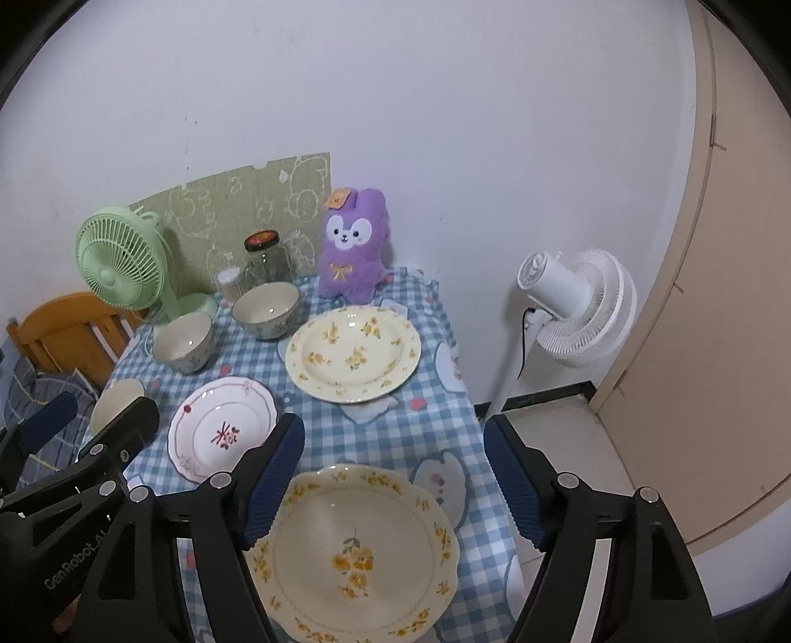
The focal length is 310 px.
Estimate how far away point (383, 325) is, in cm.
50.6
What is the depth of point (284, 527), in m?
0.27
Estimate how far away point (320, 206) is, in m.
0.57
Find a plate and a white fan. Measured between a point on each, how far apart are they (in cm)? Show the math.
Plate: pixel (352, 353), depth: about 48.7 cm
White fan: pixel (586, 300), depth: about 56.2 cm
Offset in the image plane: about 49.5 cm
Depth offset = 56.2 - 48.7 = 7.5 cm
Straight-line distance = sqrt(offset in the image plane^2 + depth offset^2) = sqrt(49.5^2 + 7.5^2) = 50.1 cm
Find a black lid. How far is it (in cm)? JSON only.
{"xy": [262, 240], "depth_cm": 52.3}
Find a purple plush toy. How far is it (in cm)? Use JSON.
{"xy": [355, 228], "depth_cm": 52.9}
